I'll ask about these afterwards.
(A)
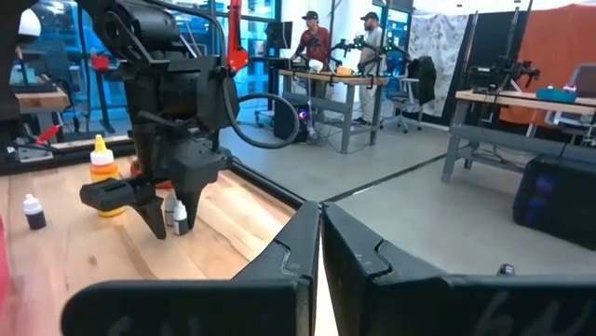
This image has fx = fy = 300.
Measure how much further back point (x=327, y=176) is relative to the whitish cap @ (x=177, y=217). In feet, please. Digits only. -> 7.1
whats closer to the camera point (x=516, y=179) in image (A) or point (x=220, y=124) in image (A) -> point (x=220, y=124) in image (A)
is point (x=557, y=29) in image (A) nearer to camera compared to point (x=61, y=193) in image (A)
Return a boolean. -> false
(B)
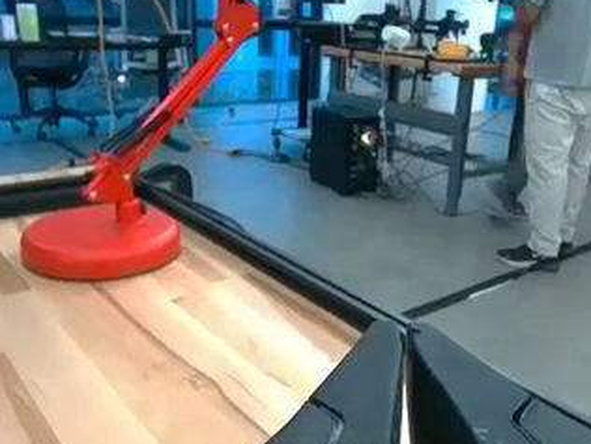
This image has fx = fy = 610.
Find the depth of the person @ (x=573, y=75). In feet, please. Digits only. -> 6.8
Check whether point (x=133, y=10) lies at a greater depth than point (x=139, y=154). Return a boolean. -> true
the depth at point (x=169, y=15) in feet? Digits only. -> 12.9
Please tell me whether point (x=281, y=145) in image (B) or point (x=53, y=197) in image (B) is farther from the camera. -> point (x=281, y=145) in image (B)
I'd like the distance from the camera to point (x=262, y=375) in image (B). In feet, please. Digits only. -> 1.4
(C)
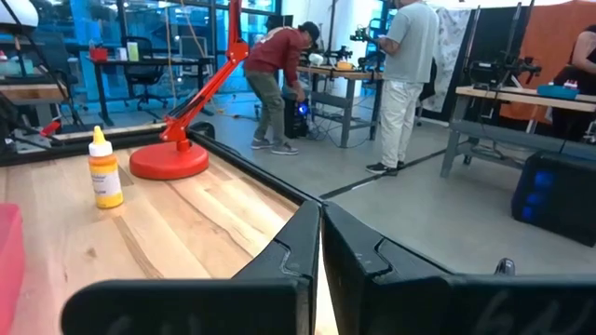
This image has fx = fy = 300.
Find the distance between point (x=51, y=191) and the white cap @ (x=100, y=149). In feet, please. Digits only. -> 0.5
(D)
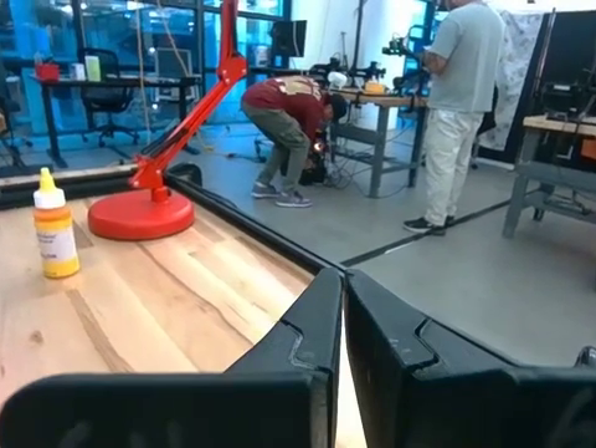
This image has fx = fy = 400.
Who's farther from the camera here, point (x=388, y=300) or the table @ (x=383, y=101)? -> table @ (x=383, y=101)
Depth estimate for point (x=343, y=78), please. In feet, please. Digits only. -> 9.7
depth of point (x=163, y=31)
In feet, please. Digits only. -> 12.0
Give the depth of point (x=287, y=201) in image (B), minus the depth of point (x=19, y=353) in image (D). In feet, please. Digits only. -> 9.1
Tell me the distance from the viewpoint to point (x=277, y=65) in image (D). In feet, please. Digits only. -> 12.4
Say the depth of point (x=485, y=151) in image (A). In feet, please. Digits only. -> 10.1
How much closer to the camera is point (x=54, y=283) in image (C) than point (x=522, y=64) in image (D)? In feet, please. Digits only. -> 10.2
